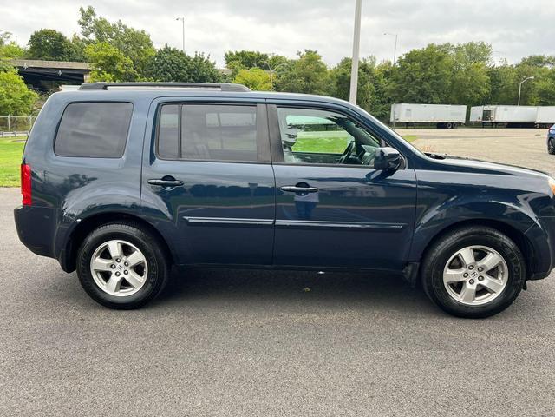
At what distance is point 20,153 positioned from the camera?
1944 cm

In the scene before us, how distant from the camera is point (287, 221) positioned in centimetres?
373

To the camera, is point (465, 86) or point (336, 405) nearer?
point (336, 405)

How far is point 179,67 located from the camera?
65.4 metres

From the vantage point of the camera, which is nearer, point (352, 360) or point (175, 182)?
point (352, 360)

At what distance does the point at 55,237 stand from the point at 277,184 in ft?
6.44

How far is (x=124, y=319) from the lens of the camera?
3795 millimetres

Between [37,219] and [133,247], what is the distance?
867 mm

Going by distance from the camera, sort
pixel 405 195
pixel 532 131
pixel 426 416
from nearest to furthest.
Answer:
pixel 426 416
pixel 405 195
pixel 532 131

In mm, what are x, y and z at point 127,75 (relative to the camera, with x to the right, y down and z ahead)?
(-18271, -16259, 55281)

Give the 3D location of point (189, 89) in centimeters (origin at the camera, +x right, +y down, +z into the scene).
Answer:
(-78, -106, 401)

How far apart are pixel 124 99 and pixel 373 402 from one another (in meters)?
3.07

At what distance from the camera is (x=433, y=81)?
68.2m

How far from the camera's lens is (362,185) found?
3676 mm

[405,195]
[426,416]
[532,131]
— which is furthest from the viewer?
[532,131]

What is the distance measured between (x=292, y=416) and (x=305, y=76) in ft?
209

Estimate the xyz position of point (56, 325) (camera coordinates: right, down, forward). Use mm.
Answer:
(-1784, 943, 3658)

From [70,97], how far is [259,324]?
2540 mm

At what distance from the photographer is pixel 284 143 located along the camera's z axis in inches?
150

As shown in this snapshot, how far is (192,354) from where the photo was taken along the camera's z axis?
3.20 metres

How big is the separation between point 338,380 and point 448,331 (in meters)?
1.20

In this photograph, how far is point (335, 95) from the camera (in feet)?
216

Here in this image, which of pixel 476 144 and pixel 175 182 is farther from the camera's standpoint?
pixel 476 144
